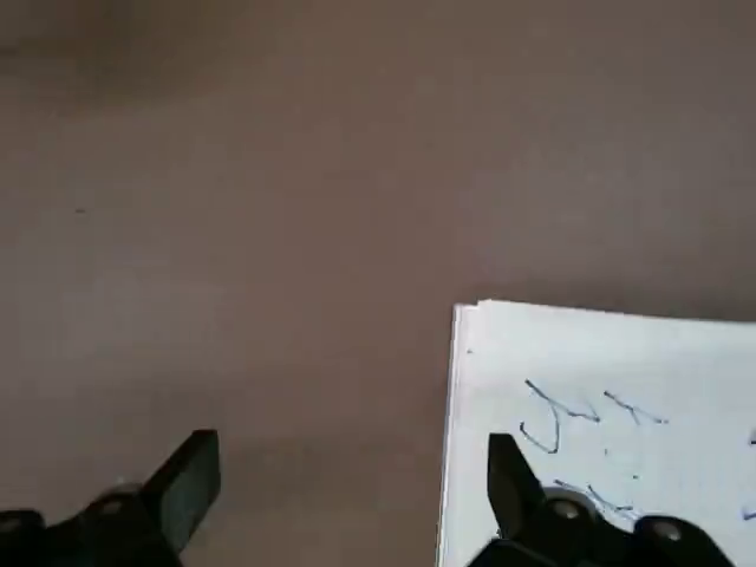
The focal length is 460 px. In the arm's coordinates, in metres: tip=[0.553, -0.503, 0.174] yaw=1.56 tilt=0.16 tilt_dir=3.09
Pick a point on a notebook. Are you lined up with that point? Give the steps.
Notebook: pixel (629, 410)
Where the gripper would land: (371, 368)
Error right in the image: about 0.180 m
Error up in the image: about -0.029 m
Image right, in the arm's axes = (cos(yaw), sin(yaw)) = (cos(1.56), sin(1.56)) = (0.011, 1.000)
Image up, in the arm's axes = (-sin(yaw), cos(yaw)) = (-1.000, 0.011)
Move = error right * image right + error up * image up = 0.180 * (0.011, 1.000) + (-0.029) * (-1.000, 0.011) = (0.031, 0.180) m
Goal = tip + move = (0.553, -0.503) + (0.031, 0.180) = (0.584, -0.323) m
Length of the move = sqrt(0.031^2 + 0.180^2) = 0.183 m
Lined up (within 0.02 m)? 0.183 >= 0.02, so no
